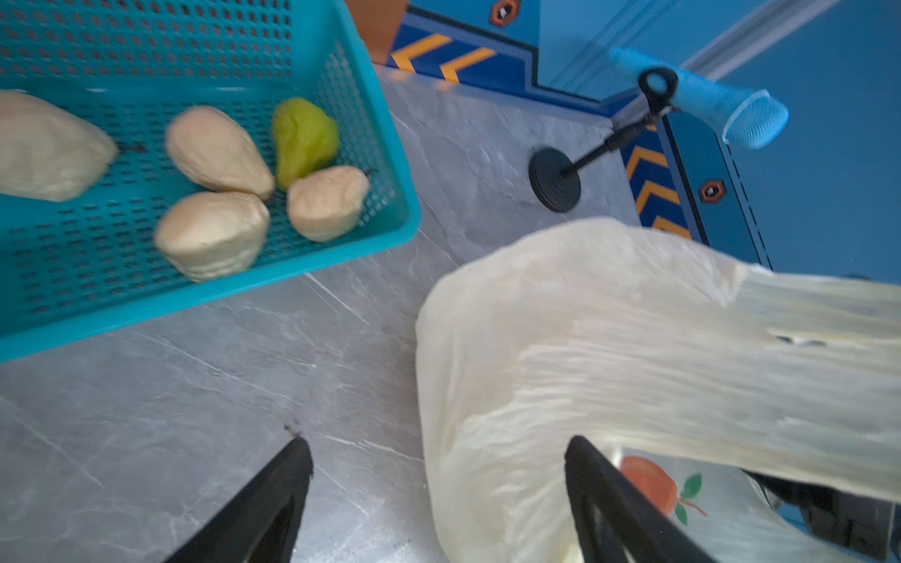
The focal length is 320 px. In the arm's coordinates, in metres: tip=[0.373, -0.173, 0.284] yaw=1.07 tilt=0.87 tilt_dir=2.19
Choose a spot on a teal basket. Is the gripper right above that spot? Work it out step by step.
Teal basket: pixel (380, 122)
Spot straight below the gripper: (320, 400)
Offset right in the image ~ 0.019 m
Offset up in the image ~ 0.247 m
Image right, in the arm's axes = (cos(yaw), sin(yaw)) = (cos(1.07), sin(1.07)) = (0.480, 0.877)
Image up, in the arm's axes = (-sin(yaw), cos(yaw)) = (-0.877, 0.480)
Move = offset right * image right + offset up * image up = 0.019 * (0.480, 0.877) + 0.247 * (-0.877, 0.480) = (-0.207, 0.135) m
Target = tip + move = (0.373, -0.173) + (-0.207, 0.135) = (0.166, -0.038) m
Distance to move = sqrt((-0.207)**2 + 0.135**2) = 0.247 m
Lined up (within 0.02 m)? 0.247 >= 0.02, so no
